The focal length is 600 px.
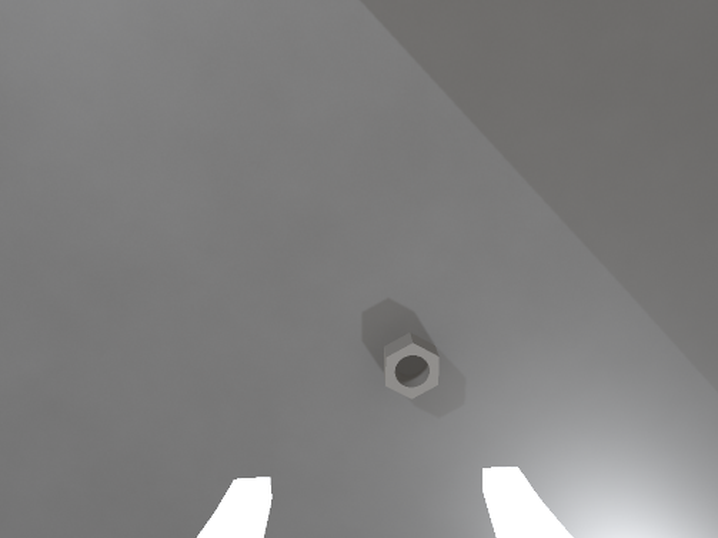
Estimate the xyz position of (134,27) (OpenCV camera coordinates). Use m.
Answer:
(-0.071, -0.077, 0.193)

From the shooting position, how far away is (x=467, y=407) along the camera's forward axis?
235 millimetres

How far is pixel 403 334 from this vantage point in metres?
0.225

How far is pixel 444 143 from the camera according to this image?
206mm

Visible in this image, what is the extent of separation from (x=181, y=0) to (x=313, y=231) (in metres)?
0.085

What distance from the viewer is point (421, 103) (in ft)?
0.662

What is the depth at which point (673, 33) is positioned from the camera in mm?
197

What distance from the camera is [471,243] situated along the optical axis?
216 mm

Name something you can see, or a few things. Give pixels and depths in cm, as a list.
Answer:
- nut (411, 380): 22.5 cm

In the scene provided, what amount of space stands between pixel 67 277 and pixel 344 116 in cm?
11.2

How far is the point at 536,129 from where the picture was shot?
20.5 centimetres

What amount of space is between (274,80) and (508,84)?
7.8cm

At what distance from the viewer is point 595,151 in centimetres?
20.8

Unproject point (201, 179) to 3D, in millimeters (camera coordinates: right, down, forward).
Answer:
(-53, -31, 207)
